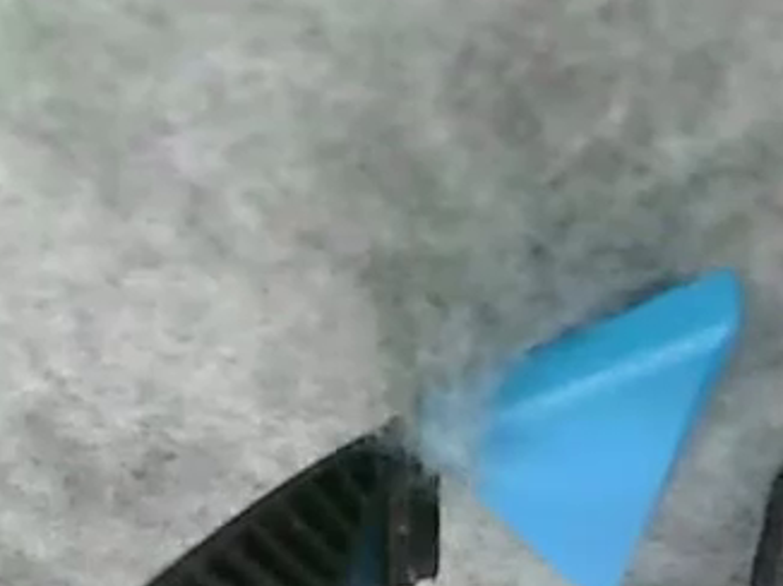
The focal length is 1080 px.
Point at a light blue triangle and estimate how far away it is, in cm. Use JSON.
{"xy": [608, 411], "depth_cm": 10.3}
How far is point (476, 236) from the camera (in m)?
0.10
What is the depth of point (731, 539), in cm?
11.8
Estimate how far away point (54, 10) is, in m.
0.08
